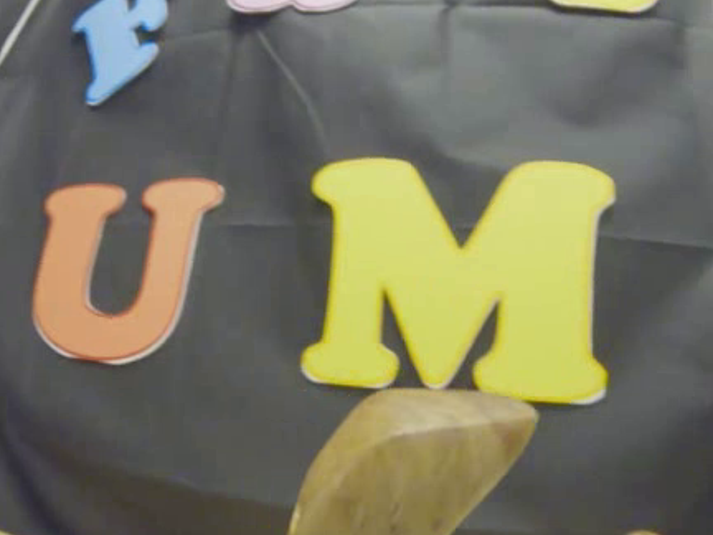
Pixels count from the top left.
Query: Need depth of the spot at (213, 132) from the camera.
[A] 145.1 cm
[B] 528.1 cm
[C] 276.8 cm
[D] 76.0 cm
Result: D
Query: Looking at this photo, what's the depth of the spot at (530, 534)?
[A] 52.2 cm
[B] 111.0 cm
Result: A
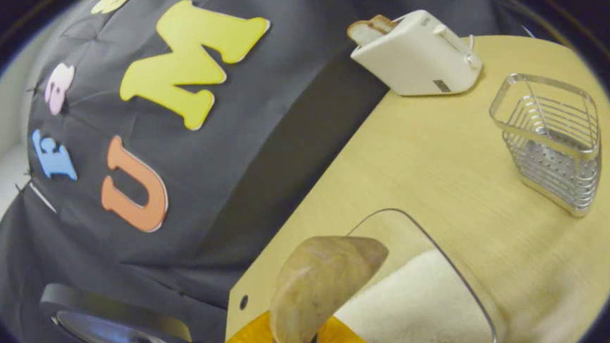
Query: Need depth of the spot at (223, 285) from the camera.
[A] 75.6 cm
[B] 38.8 cm
Result: A
Query: Looking at this photo, what's the depth of the spot at (383, 194)?
[A] 37.8 cm
[B] 21.4 cm
Result: A
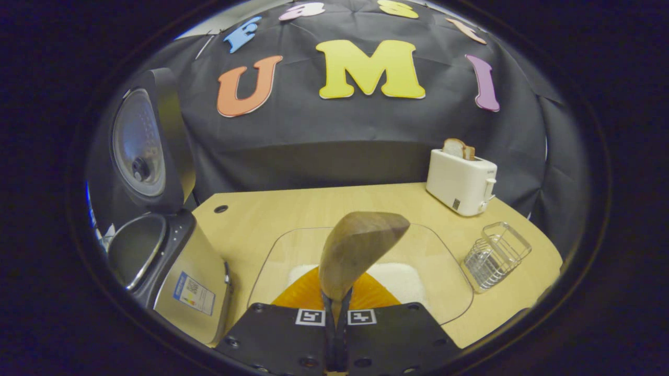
Query: Need depth of the spot at (209, 178) from the camera.
[A] 536.0 cm
[B] 68.2 cm
[C] 269.7 cm
[D] 135.6 cm
Result: B
Query: Looking at this photo, what's the depth of the spot at (231, 229)?
[A] 20.1 cm
[B] 76.4 cm
[C] 10.3 cm
[D] 39.2 cm
Result: D
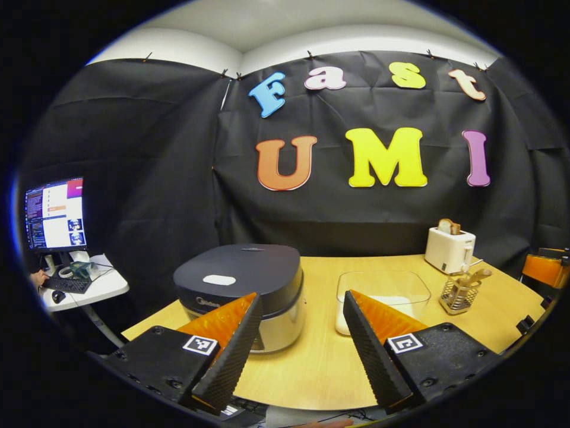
Query: Need depth of the spot at (179, 117) from the camera.
[A] 53.1 cm
[B] 111.0 cm
[C] 76.8 cm
Result: C
Query: Looking at this photo, what's the depth of the spot at (292, 339)?
[A] 52.9 cm
[B] 24.8 cm
[C] 113.0 cm
[D] 11.6 cm
Result: B
